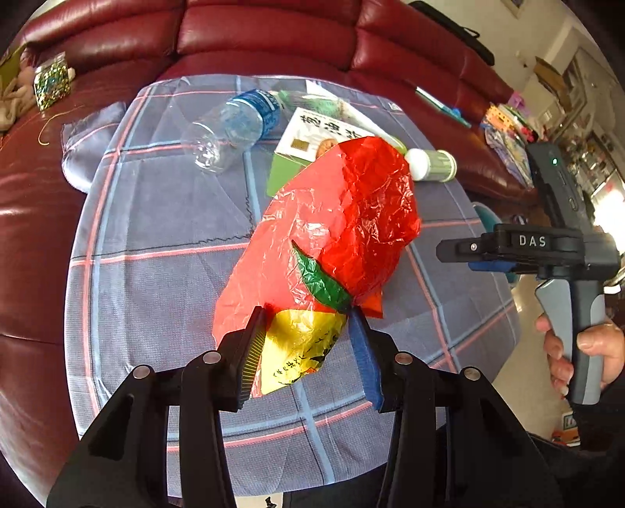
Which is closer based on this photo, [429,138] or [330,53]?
[429,138]

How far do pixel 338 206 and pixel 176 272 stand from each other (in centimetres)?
15.6

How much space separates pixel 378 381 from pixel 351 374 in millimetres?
133

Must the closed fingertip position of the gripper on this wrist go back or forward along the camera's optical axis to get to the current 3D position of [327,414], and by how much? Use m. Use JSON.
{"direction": "forward", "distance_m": 0.031}

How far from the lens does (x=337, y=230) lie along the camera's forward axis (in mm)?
97

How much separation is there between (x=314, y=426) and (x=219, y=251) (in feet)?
0.56

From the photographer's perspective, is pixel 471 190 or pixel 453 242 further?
pixel 471 190

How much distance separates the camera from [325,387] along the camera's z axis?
17.4 centimetres

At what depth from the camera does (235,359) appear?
0.07 m

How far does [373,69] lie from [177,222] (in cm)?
107.6

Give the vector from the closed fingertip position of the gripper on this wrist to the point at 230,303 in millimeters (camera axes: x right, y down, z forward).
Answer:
(-46, -5, 9)

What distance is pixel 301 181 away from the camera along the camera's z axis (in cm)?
11.2

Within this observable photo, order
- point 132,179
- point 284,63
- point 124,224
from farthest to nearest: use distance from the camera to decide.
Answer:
1. point 284,63
2. point 132,179
3. point 124,224

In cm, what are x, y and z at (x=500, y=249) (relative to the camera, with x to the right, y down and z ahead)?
(12.7, -0.3, 11.9)

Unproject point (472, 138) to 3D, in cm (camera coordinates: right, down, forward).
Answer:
(77.0, -53.3, 81.6)

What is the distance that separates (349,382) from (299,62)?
934mm

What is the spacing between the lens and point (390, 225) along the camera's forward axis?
0.11 meters

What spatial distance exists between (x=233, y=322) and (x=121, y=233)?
15.5 centimetres

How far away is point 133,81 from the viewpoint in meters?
0.39

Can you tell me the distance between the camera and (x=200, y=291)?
7.24 inches

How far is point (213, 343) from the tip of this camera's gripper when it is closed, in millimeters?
88

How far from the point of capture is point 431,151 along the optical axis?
12.57 inches

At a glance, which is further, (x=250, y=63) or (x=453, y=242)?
(x=250, y=63)

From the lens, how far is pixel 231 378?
0.224 feet

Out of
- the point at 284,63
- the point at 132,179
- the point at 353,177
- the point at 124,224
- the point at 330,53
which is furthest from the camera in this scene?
the point at 330,53

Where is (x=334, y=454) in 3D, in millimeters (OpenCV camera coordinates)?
(24, 163, 144)

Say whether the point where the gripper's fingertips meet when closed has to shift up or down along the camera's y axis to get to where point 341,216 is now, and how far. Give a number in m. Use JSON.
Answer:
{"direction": "up", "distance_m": 0.050}
